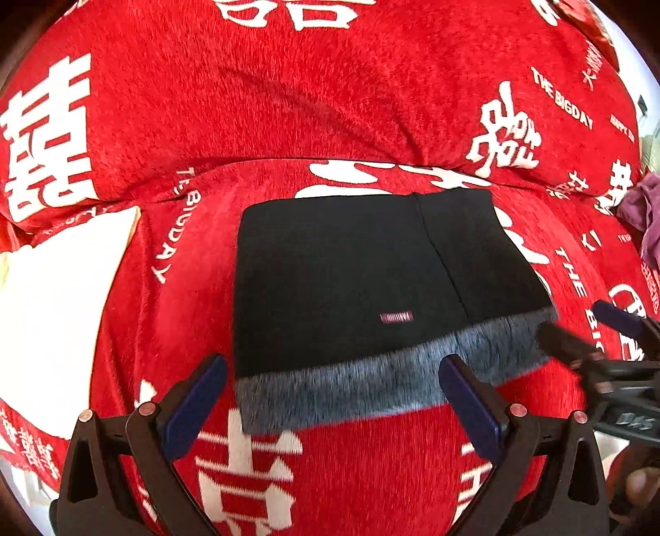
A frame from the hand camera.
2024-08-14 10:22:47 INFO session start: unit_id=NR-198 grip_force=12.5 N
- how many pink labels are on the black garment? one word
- One
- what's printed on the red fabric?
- white Chinese characters and English words
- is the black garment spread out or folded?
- folded, lying flat
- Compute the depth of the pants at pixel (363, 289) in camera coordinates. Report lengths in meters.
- 0.174m
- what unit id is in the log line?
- NR-198
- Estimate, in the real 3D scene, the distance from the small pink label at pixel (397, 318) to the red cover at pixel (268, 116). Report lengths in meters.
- 0.304m
